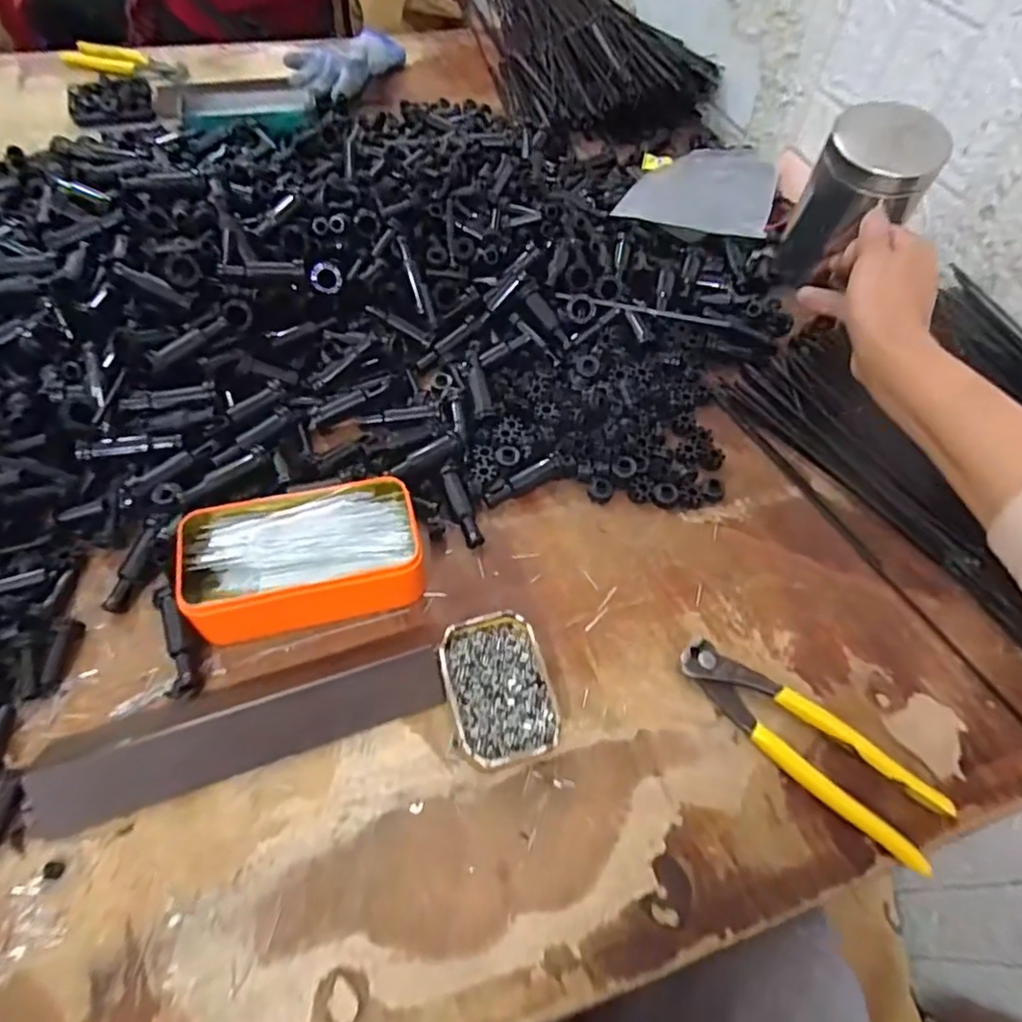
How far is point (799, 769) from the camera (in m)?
0.366
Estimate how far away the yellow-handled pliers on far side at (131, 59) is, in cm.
83.8
